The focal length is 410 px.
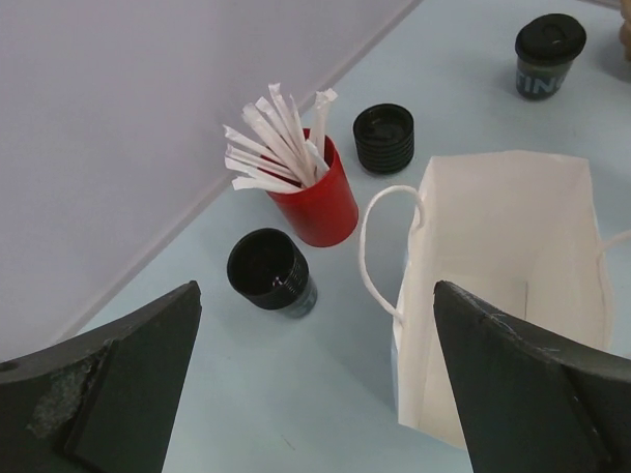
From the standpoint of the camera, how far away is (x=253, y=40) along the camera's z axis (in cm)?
63.5

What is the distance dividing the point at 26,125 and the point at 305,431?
508 mm

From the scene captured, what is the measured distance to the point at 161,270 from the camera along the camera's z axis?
2.260 ft

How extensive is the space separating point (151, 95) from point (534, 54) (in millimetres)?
537

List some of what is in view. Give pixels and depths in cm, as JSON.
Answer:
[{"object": "takeout coffee", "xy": [549, 54], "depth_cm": 55.0}]

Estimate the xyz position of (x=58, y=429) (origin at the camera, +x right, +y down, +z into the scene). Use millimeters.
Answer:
(-44, 33, 69)

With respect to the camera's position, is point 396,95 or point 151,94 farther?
point 396,95

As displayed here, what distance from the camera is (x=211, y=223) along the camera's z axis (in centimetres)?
70.4

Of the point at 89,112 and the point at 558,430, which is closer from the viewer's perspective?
the point at 558,430

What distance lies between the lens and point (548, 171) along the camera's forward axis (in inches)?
12.30

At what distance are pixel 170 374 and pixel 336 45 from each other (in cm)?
76.1

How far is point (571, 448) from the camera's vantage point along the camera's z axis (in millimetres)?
68

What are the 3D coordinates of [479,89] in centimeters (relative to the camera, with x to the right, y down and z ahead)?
(27.5, -24.7, 67.6)

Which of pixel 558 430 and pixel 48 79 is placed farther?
pixel 48 79

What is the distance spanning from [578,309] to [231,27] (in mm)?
569

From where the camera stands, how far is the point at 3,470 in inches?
2.40

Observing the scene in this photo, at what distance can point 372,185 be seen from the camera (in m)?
0.65

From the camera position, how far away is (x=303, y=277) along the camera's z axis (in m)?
0.49
